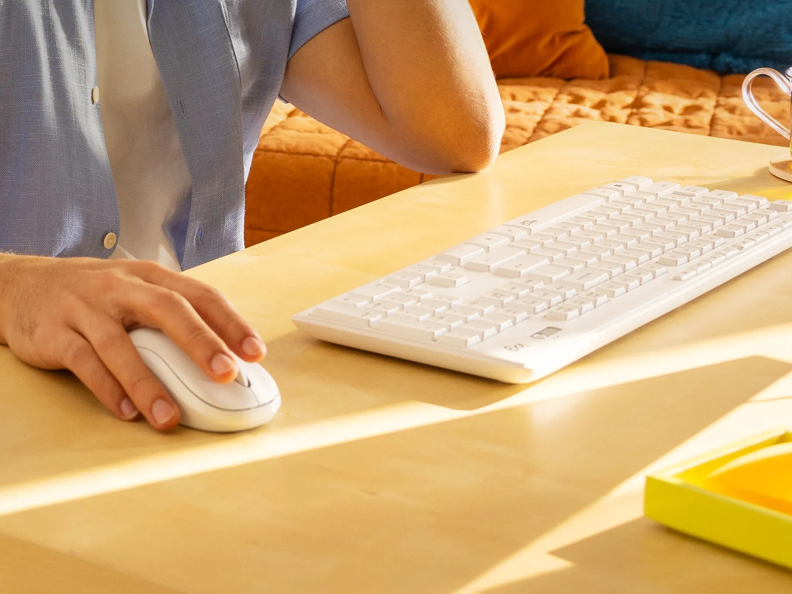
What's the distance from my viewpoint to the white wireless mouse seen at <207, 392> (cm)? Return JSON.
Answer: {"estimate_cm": 100.7}
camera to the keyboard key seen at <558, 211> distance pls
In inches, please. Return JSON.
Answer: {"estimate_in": 48.7}
